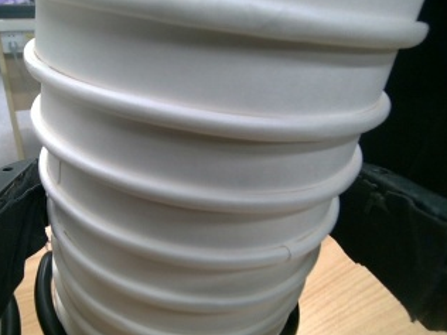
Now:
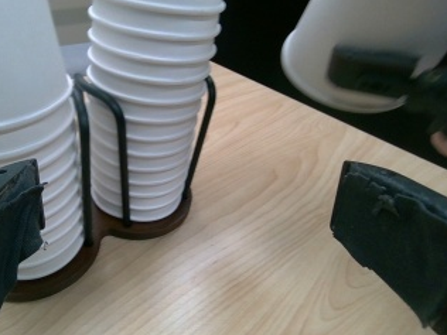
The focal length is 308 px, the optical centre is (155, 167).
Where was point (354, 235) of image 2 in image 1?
on the gripper
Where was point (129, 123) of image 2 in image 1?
out of view
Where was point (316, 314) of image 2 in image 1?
out of view
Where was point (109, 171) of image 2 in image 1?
out of view
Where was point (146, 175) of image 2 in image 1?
out of view
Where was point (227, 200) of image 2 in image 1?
out of view
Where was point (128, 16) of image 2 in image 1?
[97, 247]
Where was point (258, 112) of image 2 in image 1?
hidden
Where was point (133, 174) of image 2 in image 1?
out of view
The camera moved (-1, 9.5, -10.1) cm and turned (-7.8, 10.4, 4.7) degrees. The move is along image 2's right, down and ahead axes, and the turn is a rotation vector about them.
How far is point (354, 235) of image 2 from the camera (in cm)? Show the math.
In image 1: it moves with the camera, so can't triangulate
Depth by eye ≈ 8.3 cm
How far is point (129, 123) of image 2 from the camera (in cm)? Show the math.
In image 1: out of view, so can't triangulate
Depth by eye ≈ 20.9 cm
